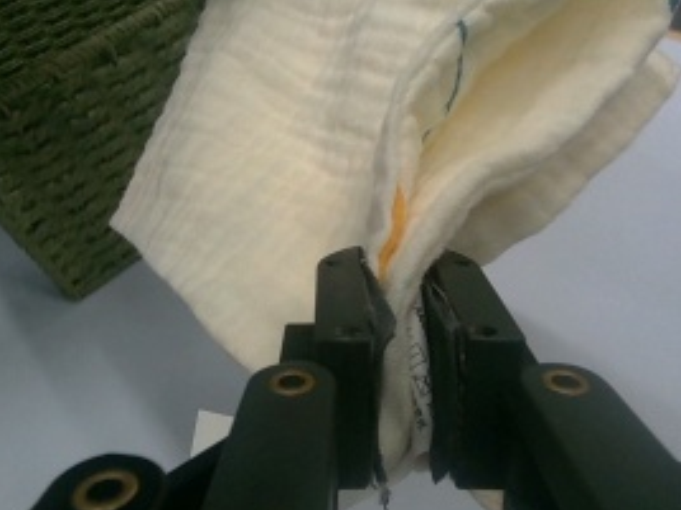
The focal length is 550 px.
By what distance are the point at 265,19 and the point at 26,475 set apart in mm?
223

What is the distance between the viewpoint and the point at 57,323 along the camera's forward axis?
0.303m

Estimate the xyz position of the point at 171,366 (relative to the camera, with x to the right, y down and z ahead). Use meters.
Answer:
(-0.083, 0.055, 0.271)

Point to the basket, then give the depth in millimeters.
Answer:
(47, 97), 244 millimeters

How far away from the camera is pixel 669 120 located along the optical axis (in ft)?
1.040

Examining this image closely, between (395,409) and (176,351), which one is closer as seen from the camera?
(395,409)

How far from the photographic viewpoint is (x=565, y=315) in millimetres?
249

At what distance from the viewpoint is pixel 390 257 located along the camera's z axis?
3.89 inches

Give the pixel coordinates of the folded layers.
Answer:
(316,120)

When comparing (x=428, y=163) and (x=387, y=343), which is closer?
(x=387, y=343)

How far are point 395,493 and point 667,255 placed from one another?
169 millimetres

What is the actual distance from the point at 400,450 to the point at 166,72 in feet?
0.803

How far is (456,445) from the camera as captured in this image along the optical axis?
0.253 feet

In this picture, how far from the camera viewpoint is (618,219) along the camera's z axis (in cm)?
27.8

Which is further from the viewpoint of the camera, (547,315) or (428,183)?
(547,315)

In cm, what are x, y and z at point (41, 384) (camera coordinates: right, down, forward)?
(-15.1, 6.6, 27.8)

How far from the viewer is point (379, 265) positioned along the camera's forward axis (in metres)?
0.099

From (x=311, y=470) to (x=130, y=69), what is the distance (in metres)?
0.253

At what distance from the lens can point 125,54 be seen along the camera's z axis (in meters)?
0.258
